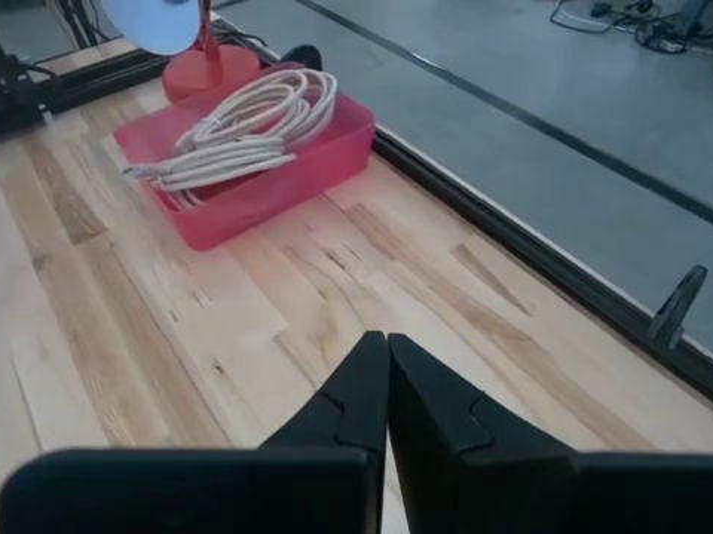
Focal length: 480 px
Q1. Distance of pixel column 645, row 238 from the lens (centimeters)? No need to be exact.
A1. About 172cm

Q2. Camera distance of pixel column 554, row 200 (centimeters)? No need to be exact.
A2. About 187cm

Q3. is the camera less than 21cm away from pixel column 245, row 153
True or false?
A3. False

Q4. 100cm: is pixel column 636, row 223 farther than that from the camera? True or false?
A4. True

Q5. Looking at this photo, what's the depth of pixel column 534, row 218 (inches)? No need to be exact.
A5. About 71in

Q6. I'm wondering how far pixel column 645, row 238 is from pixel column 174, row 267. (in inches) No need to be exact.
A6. About 68in

